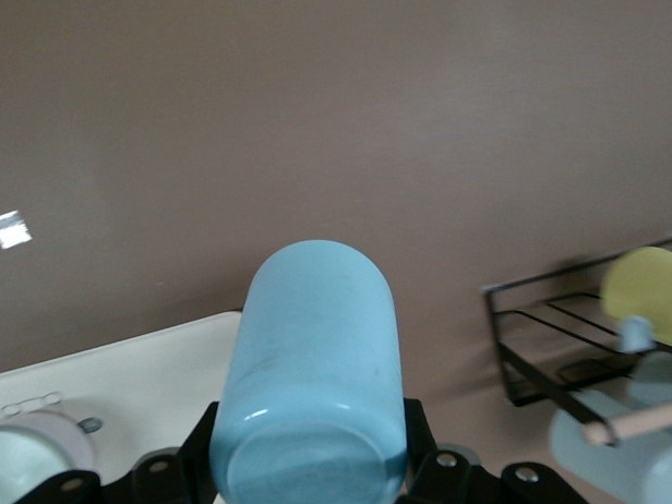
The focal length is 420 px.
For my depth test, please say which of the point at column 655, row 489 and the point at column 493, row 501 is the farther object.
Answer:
point at column 655, row 489
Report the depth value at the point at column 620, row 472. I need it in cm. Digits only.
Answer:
30.1
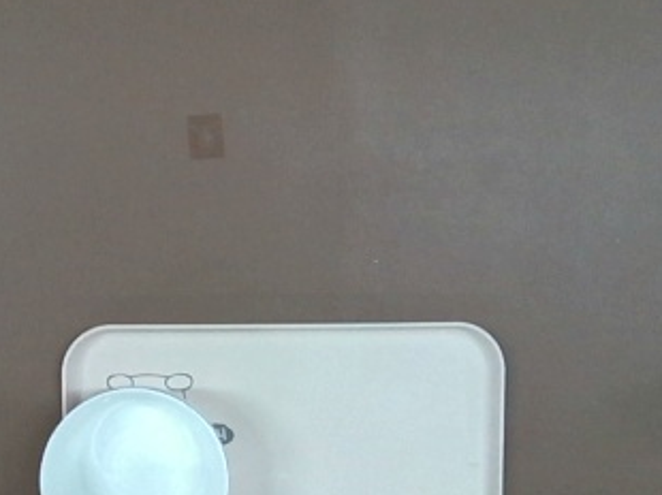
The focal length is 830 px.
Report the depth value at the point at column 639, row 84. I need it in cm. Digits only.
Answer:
61.3
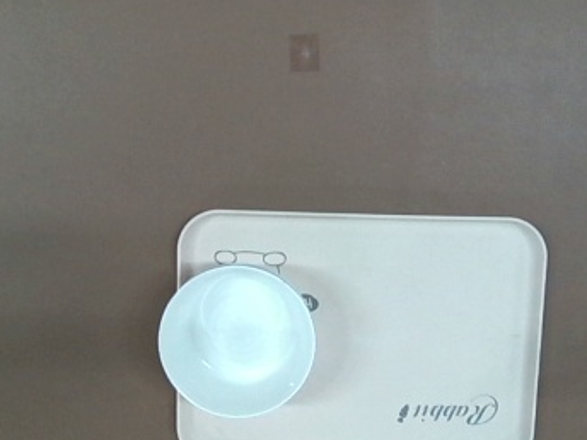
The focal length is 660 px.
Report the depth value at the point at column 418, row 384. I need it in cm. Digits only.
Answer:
56.6
